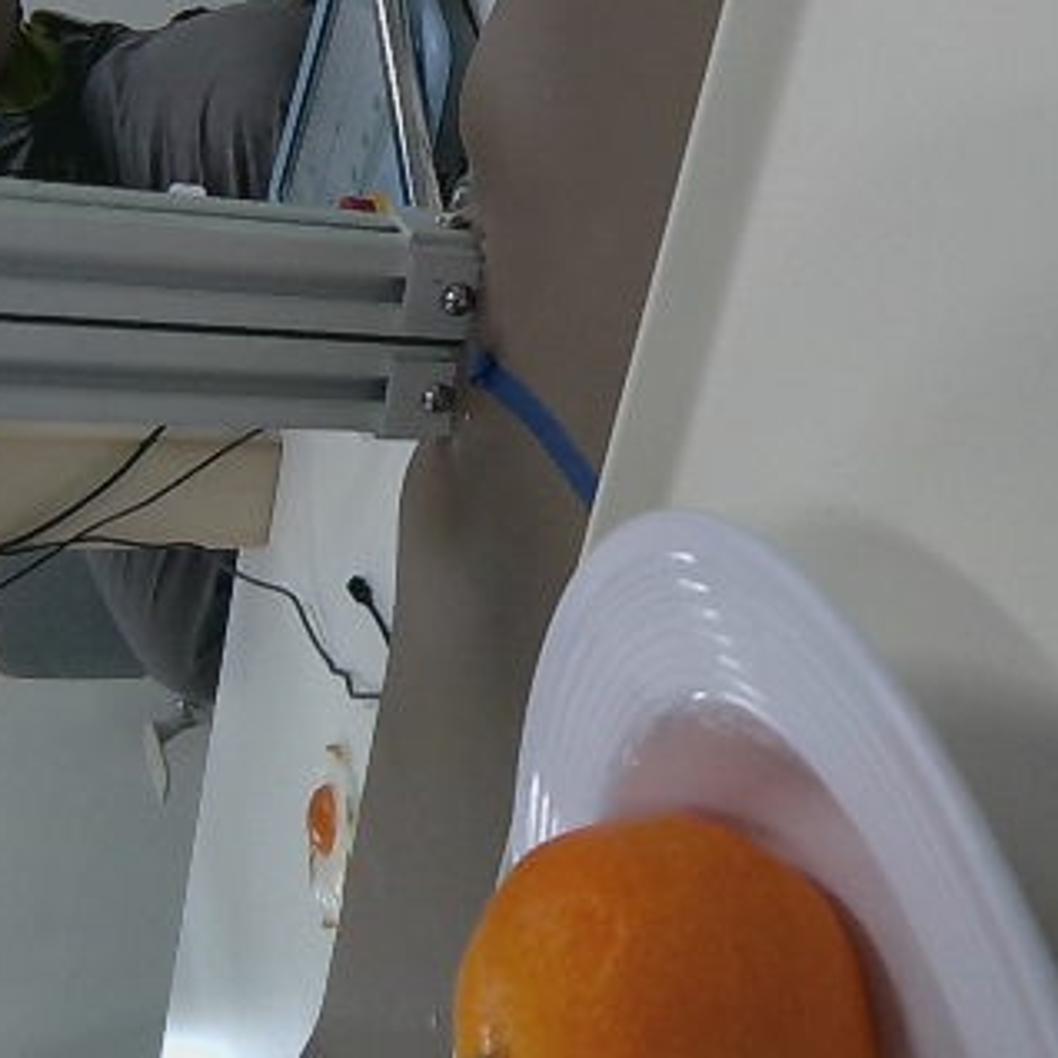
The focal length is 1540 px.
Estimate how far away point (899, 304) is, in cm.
26.6
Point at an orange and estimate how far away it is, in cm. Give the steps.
Pixel: (647, 969)
Edge pixels: (464, 961), (860, 961)
Apparent size = 860 - 464 = 396 px
Actual size ≈ 5.4 cm
Distance = focal length × actual size / apparent size = 1540 × 5.4 / 396 = 21.0 cm
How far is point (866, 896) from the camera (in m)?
0.210
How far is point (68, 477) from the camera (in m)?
1.111
